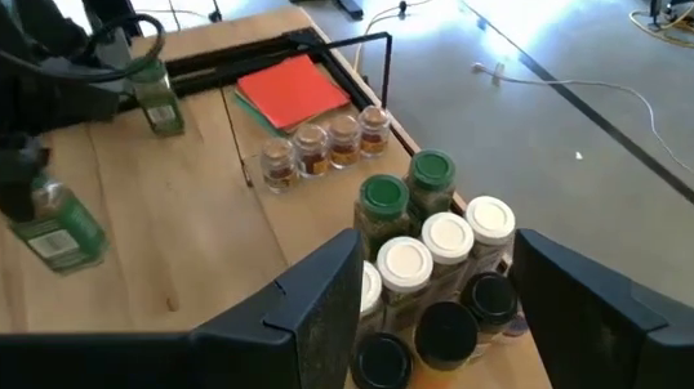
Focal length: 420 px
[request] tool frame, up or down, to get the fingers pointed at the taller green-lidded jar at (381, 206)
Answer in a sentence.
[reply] In the gripper's own frame, pointing straight at the taller green-lidded jar at (381, 206) requires the gripper to move down.
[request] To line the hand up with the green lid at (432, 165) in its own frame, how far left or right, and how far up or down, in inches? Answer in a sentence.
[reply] In the tool frame, pointing the fingers straight at the green lid at (432, 165) calls for a shift of 0.7 in right and 3.1 in down.
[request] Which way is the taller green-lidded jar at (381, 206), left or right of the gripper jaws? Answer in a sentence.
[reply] The side of the gripper that the taller green-lidded jar at (381, 206) is on is the left.
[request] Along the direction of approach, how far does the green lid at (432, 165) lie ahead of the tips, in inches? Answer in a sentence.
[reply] Along where the gripper points, the separation between its tips and the green lid at (432, 165) is 11.1 in.
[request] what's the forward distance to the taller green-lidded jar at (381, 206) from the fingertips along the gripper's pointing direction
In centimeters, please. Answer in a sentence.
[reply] Counting only the direction the gripper points, the taller green-lidded jar at (381, 206) is ahead of the jaw tips by 23.6 cm.
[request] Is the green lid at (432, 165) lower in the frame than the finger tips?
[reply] No.
